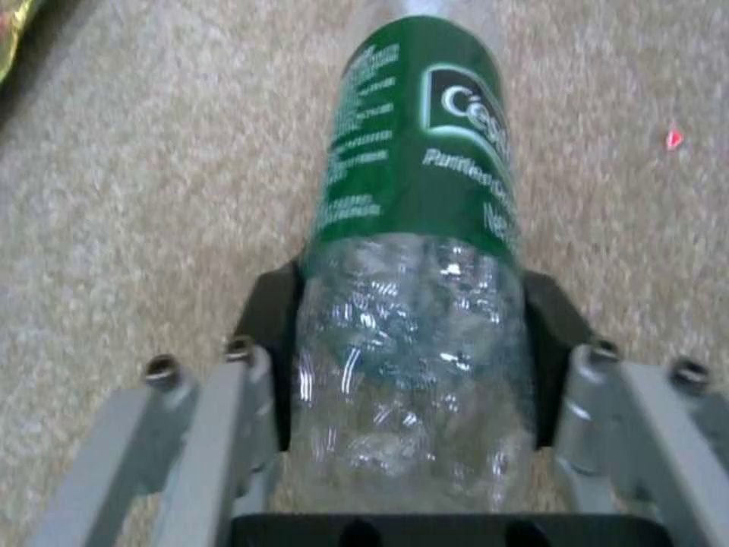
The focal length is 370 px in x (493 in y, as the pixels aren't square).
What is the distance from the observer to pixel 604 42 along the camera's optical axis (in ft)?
0.576

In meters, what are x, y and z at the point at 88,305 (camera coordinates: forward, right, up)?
(0.150, -0.113, -0.009)

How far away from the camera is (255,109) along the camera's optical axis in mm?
175

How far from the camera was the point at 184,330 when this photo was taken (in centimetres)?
14.4

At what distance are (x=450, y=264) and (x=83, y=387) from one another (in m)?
0.141

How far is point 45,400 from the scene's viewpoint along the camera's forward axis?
0.139 metres

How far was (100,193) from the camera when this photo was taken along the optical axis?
16.6cm

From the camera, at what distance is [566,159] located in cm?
15.8

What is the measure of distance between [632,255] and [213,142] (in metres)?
0.181

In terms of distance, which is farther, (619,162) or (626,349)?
(619,162)

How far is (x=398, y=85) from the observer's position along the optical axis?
0.111 m

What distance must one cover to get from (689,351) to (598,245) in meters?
0.040

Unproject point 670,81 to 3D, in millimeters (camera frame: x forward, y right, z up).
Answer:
(167, 138, 66)

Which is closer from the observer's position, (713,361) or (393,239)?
(393,239)

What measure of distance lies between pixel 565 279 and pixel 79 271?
0.198 meters

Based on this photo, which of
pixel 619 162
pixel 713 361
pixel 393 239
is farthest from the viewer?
pixel 619 162

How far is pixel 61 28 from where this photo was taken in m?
0.200

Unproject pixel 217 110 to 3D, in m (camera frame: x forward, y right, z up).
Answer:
(0.176, -0.071, 0.059)

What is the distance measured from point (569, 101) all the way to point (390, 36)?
96 millimetres

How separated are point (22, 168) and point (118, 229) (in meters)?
0.059

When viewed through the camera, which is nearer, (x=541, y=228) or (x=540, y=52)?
(x=541, y=228)

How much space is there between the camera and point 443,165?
0.101 metres

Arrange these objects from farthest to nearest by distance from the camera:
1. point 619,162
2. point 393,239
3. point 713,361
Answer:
point 619,162
point 713,361
point 393,239
